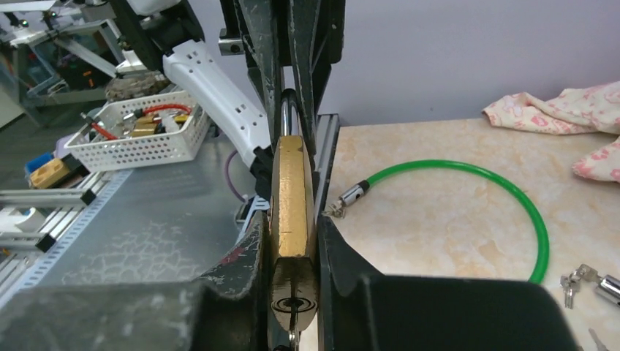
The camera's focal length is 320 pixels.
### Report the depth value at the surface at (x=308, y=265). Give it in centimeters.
9.6

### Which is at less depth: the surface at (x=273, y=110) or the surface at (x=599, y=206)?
surface at (x=273, y=110)

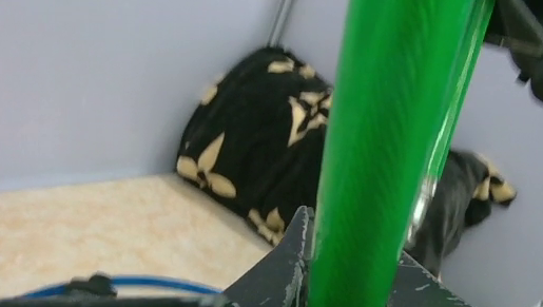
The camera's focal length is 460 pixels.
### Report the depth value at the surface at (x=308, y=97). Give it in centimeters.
87.9

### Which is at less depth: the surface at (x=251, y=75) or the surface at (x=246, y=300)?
surface at (x=246, y=300)

